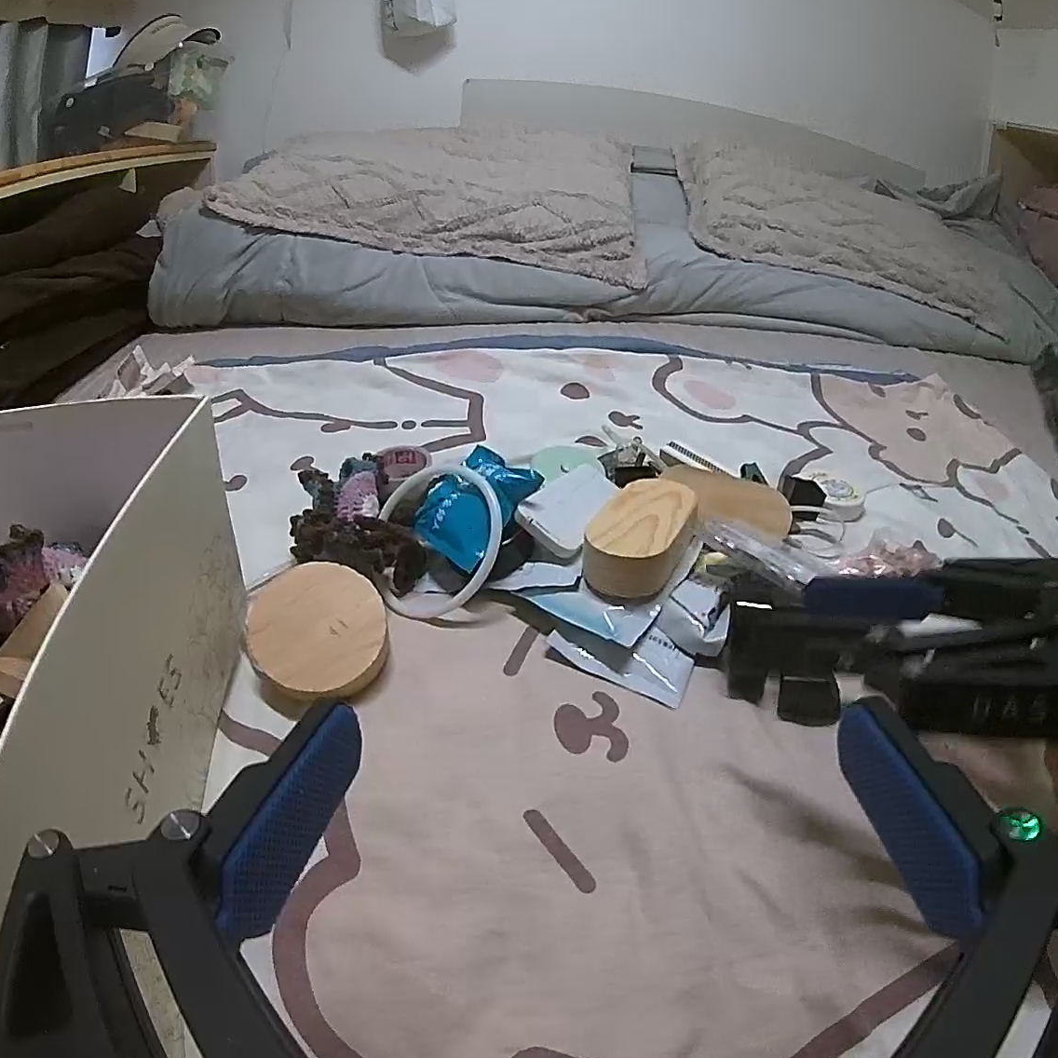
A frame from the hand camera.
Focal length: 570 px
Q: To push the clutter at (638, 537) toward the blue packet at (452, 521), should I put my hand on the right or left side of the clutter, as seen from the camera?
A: right
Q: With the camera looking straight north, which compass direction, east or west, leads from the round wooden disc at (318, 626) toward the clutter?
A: east
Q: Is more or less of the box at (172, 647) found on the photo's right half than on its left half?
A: less
